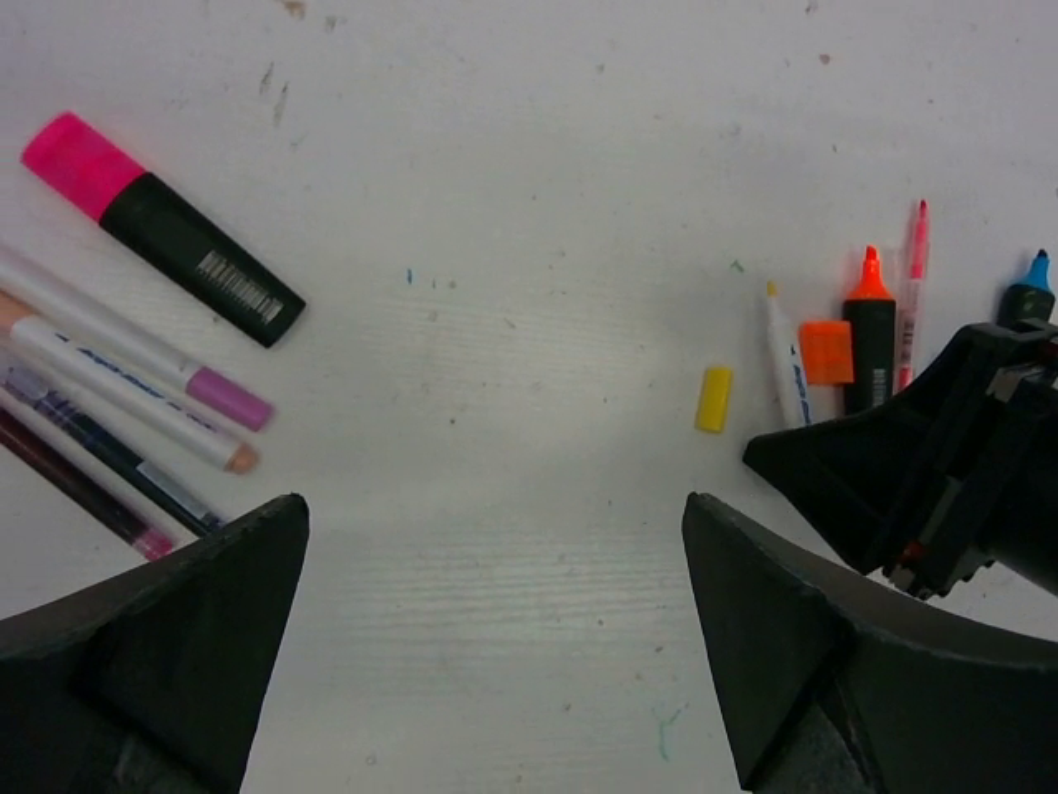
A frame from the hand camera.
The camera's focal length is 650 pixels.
To slide the cap located at x=68, y=153 toward the centre of the photo, which side of it should you push on, left or right?
a. right b. left
b

Taking x to grow rightward, would the offset dx = x_object - x_centre for the cap located at x=68, y=153 be positive or negative?
a. negative b. positive
a

